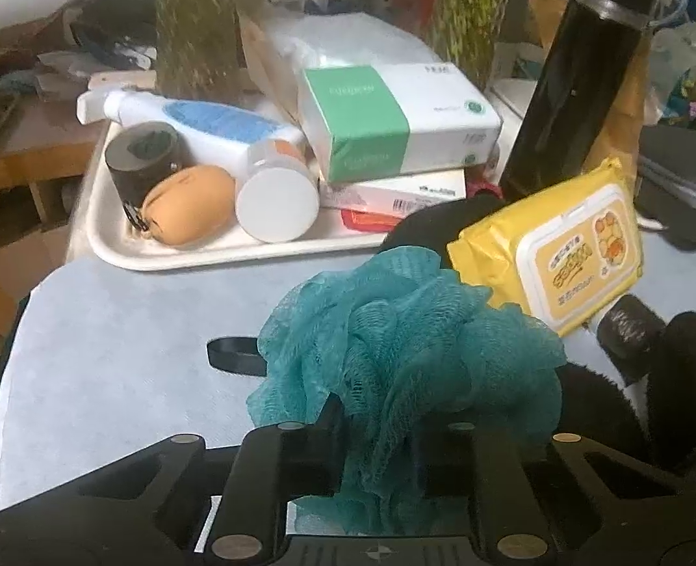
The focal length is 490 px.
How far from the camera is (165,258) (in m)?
0.296

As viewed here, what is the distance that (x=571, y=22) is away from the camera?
28.7cm

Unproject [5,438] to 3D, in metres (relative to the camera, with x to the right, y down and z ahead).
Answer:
(-0.196, 0.086, 0.213)

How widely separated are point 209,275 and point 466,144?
20.3 centimetres

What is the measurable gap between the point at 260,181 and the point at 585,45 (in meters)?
0.249

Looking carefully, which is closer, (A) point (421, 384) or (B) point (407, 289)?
(A) point (421, 384)

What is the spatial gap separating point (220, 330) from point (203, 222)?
73 mm

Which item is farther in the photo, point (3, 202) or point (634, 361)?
point (3, 202)

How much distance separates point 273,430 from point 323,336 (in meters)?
0.048

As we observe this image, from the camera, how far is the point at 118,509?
0.065m

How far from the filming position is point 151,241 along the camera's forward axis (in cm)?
31.4

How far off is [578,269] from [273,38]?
1.054ft

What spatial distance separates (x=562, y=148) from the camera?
13.91 inches

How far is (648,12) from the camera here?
25.8 cm

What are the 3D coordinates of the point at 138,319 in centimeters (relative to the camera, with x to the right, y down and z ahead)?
(-12.9, 2.1, 27.7)

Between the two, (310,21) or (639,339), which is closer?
(639,339)

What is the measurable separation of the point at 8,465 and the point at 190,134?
0.265 meters

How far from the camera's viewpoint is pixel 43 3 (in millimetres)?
665

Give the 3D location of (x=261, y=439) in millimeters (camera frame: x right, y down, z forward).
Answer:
(-18, 32, 95)

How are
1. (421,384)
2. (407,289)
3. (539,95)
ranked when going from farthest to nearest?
(539,95) > (407,289) > (421,384)

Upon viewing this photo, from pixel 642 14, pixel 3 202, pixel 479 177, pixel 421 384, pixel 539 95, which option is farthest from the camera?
pixel 3 202

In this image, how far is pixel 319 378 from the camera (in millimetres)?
138

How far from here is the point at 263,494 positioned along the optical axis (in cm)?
7.4
